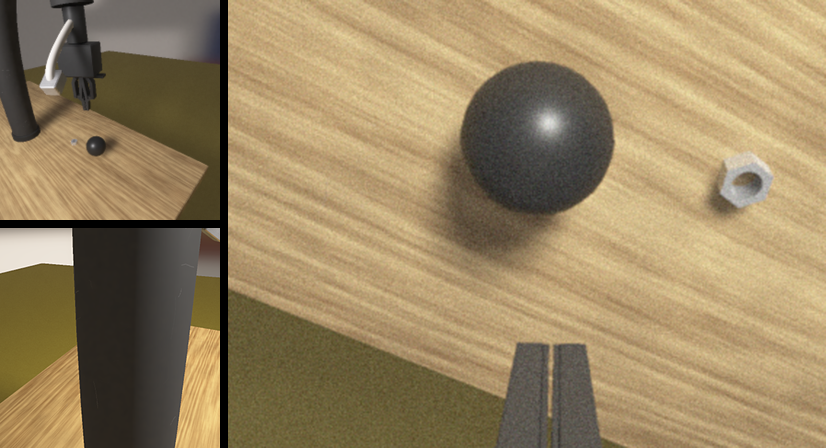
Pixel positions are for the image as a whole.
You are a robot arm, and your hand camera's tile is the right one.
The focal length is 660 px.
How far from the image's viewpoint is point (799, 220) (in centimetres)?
28.8

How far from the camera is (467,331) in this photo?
0.336 m

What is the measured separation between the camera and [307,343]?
146.0 centimetres

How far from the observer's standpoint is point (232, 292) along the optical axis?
1.389m

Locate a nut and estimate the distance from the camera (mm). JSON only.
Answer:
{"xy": [750, 189], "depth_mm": 275}

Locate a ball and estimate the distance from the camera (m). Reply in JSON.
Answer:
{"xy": [536, 138], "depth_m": 0.214}

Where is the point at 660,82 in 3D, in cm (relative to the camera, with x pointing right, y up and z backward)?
(5.3, 5.6, -25.6)

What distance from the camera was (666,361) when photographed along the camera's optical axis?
0.341 meters

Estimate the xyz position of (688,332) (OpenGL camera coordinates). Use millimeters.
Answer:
(81, -54, -328)

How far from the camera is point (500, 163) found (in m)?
0.219

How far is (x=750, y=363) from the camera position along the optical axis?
33.8cm

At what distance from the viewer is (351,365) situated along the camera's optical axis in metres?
1.491
